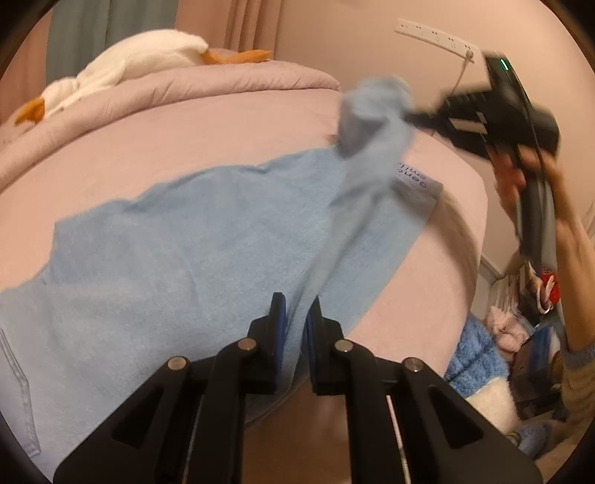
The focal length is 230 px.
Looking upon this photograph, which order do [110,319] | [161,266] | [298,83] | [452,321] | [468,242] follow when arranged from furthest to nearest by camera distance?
[298,83] > [468,242] > [452,321] > [161,266] > [110,319]

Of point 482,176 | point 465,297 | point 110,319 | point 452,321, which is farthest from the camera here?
point 482,176

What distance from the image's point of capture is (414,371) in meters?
0.060

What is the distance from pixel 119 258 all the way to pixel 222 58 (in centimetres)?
79.5

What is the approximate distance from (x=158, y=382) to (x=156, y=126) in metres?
0.423

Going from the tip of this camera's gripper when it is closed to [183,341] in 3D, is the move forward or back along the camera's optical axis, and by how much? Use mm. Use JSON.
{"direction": "back", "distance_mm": 23}

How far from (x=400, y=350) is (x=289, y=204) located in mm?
149

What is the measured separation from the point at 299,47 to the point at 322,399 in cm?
162.3

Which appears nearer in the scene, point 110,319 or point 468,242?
point 110,319

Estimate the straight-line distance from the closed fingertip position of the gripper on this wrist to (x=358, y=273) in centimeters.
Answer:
5.8

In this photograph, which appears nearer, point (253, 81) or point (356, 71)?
point (253, 81)

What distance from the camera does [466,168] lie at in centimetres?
46.0

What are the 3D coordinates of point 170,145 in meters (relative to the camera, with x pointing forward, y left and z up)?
(0.270, 0.186, 0.141)

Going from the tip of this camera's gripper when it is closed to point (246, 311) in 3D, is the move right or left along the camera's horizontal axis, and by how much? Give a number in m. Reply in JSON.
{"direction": "left", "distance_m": 0.031}

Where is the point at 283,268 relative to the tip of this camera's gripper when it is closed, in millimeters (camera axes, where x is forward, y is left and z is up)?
(25, 11, 18)

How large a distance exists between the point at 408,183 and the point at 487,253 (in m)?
1.021

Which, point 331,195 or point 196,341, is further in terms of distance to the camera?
point 331,195

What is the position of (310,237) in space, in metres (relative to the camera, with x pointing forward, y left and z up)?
(0.180, -0.008, 0.004)

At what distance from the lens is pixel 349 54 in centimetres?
89.1

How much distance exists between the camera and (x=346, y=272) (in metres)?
0.165

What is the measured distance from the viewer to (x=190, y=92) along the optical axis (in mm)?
421

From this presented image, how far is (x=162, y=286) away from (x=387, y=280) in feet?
0.537

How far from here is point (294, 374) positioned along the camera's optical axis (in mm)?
110

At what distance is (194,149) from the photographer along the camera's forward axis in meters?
0.267

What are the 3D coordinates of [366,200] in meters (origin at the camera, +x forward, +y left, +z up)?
(0.228, -0.069, 0.044)

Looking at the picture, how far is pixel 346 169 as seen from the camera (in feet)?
0.881

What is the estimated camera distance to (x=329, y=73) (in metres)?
1.033
